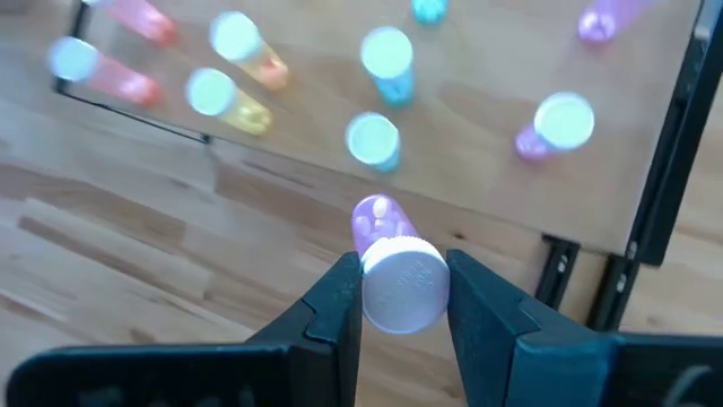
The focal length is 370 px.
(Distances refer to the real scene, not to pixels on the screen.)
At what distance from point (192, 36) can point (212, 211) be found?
8.33 inches

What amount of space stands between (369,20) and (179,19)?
154 mm

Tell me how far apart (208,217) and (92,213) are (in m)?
0.161

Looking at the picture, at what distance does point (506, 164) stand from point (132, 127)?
0.449 m

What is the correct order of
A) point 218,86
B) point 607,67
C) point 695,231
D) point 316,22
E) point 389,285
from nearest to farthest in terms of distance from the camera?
point 389,285
point 218,86
point 607,67
point 316,22
point 695,231

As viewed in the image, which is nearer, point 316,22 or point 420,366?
point 316,22

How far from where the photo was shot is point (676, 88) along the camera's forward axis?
0.750 feet

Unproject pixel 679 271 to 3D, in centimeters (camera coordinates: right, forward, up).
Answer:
(30.7, 35.8, -6.7)

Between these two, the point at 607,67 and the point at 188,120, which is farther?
the point at 188,120

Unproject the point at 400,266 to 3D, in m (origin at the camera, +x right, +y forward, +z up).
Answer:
(0.008, 0.098, -0.017)

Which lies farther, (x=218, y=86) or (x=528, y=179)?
(x=528, y=179)

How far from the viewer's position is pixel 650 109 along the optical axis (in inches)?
9.09

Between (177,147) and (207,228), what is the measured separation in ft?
0.353

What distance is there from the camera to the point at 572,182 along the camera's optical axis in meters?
0.237

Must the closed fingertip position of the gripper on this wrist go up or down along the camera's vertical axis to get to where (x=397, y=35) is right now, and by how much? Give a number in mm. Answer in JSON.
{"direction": "up", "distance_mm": 109}

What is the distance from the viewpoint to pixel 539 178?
240 mm

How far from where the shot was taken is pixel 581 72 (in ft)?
0.783

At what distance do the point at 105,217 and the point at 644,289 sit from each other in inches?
24.32

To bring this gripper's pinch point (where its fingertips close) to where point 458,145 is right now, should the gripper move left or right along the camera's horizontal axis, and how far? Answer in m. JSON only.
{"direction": "right", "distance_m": 0.050}

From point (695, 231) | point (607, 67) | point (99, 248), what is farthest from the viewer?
point (99, 248)

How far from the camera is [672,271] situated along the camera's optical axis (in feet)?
1.178

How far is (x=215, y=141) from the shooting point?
44.0 cm

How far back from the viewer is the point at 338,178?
0.417m

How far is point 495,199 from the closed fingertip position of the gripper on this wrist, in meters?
0.155

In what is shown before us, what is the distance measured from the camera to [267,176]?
42.9 cm

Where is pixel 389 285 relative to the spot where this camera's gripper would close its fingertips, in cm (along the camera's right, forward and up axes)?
(-0.5, -1.0, -0.3)

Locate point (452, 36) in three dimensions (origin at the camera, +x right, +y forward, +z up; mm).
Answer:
(58, 255, 117)
